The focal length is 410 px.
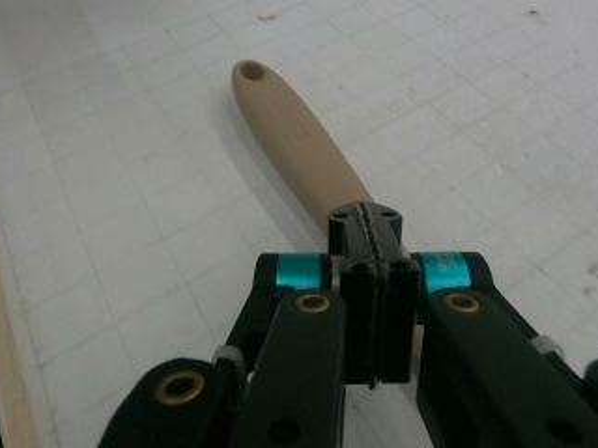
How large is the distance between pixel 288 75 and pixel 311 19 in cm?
4.6

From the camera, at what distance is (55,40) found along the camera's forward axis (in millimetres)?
215

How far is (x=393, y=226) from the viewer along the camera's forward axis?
0.274ft

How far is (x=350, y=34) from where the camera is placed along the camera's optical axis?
20.0 centimetres

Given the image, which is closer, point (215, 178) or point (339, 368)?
point (339, 368)

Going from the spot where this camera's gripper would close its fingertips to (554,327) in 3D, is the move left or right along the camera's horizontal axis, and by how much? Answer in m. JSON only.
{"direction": "right", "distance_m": 0.060}

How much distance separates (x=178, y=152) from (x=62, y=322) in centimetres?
7.4

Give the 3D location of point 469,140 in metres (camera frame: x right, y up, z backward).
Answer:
(0.067, 0.033, -0.156)

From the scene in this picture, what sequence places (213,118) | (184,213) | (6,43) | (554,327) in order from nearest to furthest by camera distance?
(554,327) < (184,213) < (213,118) < (6,43)

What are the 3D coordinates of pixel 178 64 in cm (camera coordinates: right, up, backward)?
(-5.7, 7.6, -19.6)

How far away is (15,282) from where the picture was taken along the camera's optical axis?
0.138 meters

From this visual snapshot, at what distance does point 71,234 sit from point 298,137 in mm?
87

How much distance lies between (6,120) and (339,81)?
5.81 inches

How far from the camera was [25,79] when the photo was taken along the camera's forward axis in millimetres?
199

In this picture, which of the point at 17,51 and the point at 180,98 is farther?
the point at 17,51

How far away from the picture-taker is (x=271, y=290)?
0.241 ft

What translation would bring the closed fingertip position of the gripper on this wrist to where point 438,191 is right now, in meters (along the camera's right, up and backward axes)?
(0.036, 0.018, -0.033)

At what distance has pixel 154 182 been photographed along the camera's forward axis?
0.157m

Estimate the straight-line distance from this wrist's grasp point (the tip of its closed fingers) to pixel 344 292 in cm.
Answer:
4.1

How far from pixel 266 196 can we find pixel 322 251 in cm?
3.2

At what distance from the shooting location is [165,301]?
13.0 cm

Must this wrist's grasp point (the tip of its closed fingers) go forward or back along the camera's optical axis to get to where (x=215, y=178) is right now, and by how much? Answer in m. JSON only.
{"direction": "forward", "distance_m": 0.044}

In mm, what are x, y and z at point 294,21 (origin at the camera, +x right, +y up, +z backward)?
(-2, 105, -209)

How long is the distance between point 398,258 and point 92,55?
20.1 centimetres

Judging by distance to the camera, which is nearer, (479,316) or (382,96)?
(479,316)

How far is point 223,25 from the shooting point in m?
0.212

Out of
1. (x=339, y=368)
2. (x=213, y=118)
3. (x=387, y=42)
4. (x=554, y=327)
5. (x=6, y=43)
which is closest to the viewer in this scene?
(x=339, y=368)
